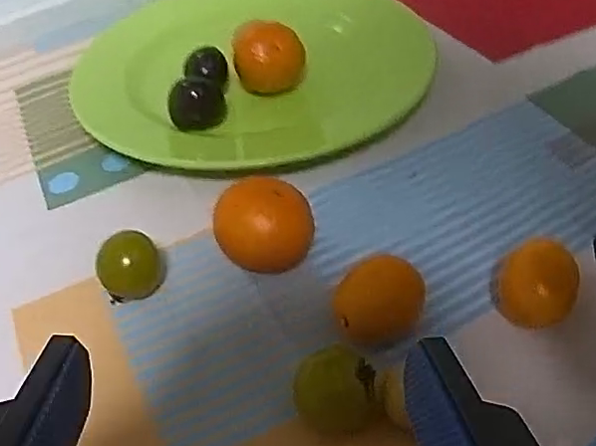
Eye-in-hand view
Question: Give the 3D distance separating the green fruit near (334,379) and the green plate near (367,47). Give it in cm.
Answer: approx. 23.6 centimeters

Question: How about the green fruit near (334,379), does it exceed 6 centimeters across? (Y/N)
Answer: N

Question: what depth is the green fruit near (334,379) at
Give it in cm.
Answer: approx. 18.5 centimeters

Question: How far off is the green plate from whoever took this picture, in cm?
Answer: approx. 36.3 centimeters

